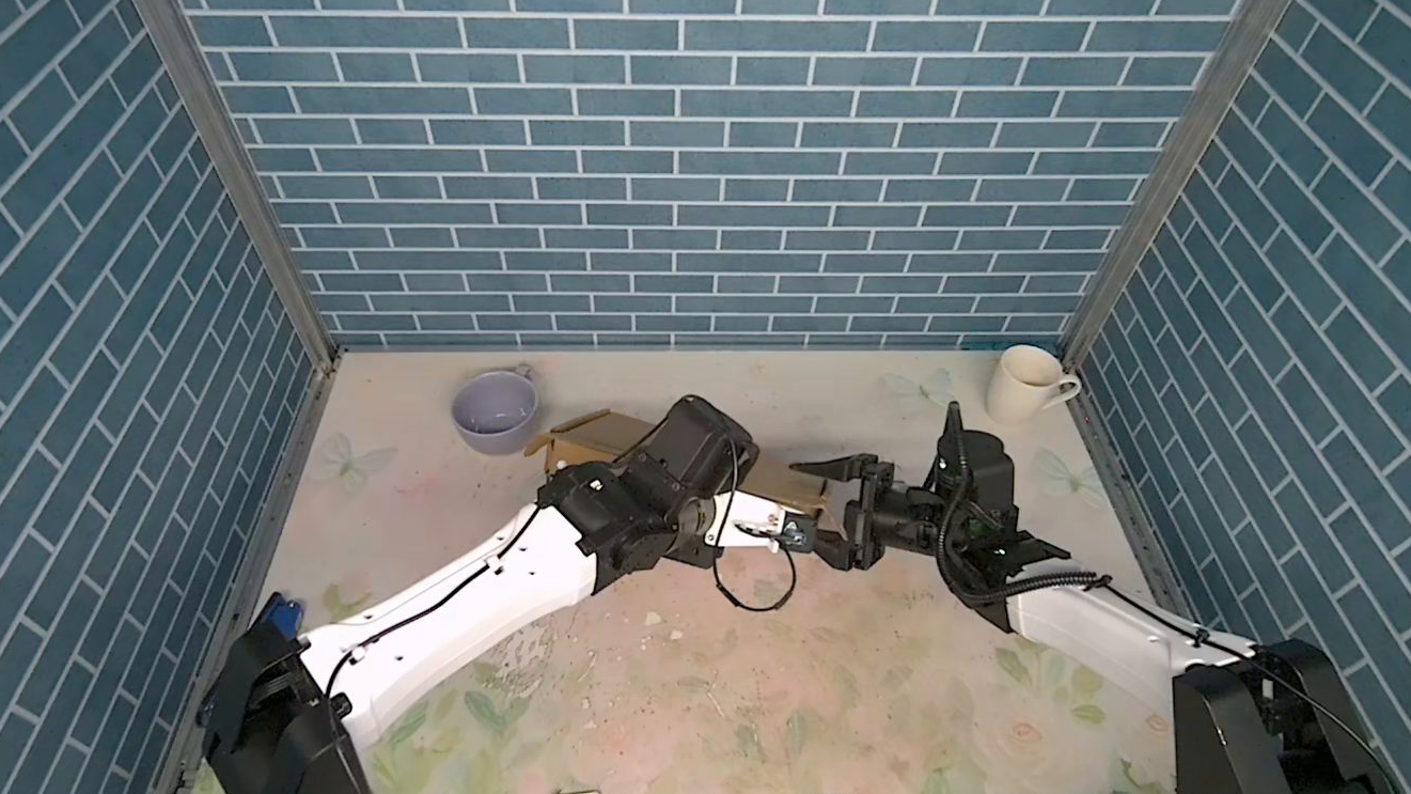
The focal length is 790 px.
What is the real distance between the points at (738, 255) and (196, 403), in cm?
73.3
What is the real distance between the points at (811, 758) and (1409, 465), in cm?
62.3
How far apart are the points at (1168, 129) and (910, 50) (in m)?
0.369
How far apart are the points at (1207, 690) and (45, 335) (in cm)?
94.6
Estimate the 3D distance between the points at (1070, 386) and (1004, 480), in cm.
49.8
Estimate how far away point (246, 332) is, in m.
1.070
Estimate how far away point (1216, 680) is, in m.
0.461
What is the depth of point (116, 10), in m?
0.820
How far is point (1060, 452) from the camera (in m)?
1.122
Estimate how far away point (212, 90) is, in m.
0.939
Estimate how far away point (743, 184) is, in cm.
105.3
